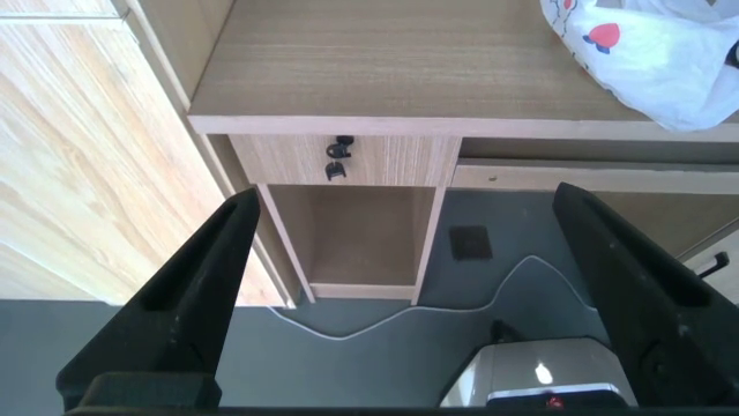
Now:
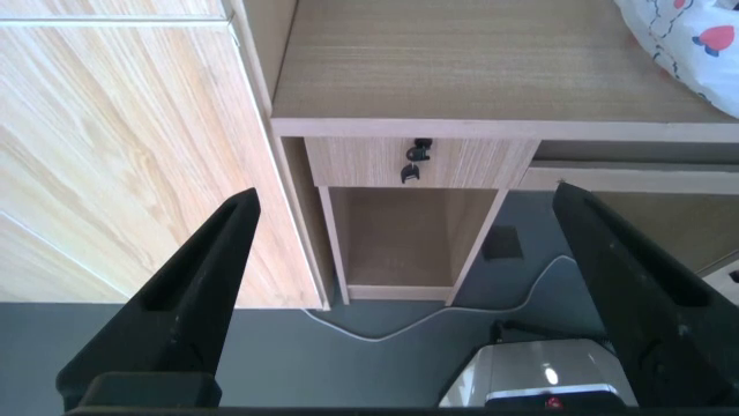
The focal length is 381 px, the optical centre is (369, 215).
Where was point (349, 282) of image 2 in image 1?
[311, 280]
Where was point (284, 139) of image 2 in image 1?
[210, 136]
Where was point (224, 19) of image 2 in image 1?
[117, 16]
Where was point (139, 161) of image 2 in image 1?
[69, 157]
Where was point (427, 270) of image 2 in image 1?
[389, 269]
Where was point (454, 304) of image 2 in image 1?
[419, 303]
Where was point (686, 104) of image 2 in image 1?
[600, 102]
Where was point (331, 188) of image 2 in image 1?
[270, 186]
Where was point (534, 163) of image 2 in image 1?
[462, 161]
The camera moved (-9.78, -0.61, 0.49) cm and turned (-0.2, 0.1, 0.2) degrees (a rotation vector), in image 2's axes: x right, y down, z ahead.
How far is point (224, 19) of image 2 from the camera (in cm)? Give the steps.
Match in image 1: (117, 16)
Lens distortion: small
With the camera's turn undone = (117, 16) rotated by (0.2, -0.1, -0.2) degrees = (115, 15)
Shift in x = 115 − 224 = -109 px
Pixels from centre = 115 − 369 = -254 px
Depth = (focal length × move right − pixels from centre × move ahead) ÷ shift = (381 × (-9.78) − (-254) × 0.49) ÷ (-109) = (-3726.18 − (-124.46)) ÷ (-109) = -3601.72 ÷ (-109) = 33.0 cm
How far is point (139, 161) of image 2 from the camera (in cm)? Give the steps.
Match in image 1: (69, 157)
Lens distortion: small
With the camera's turn undone = (69, 157) rotated by (0.2, -0.1, -0.2) degrees = (68, 157)
Shift in x = 68 − 139 = -71 px
Pixels from centre = 68 − 369 = -301 px
Depth = (focal length × move right − pixels from centre × move ahead) ÷ shift = (381 × (-9.78) − (-301) × 0.49) ÷ (-71) = (-3726.18 − (-147.49)) ÷ (-71) = -3578.69 ÷ (-71) = 50.4 cm
